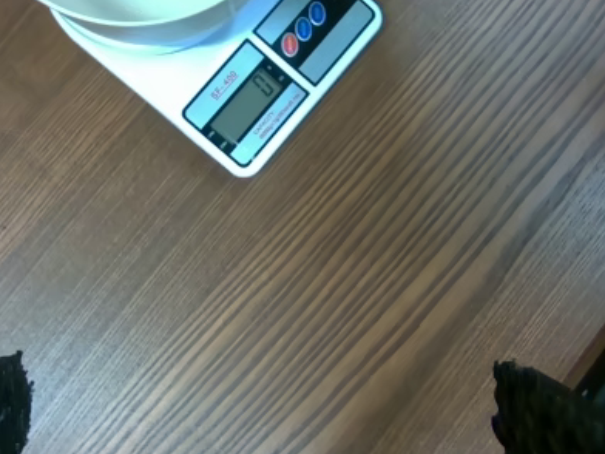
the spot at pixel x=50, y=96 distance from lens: 331 millimetres
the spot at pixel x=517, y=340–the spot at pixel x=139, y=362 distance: 255 millimetres
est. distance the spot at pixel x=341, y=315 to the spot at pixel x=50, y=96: 249 millimetres
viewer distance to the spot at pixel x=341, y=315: 341 millimetres
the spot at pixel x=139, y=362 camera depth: 327 millimetres
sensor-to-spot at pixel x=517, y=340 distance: 351 millimetres
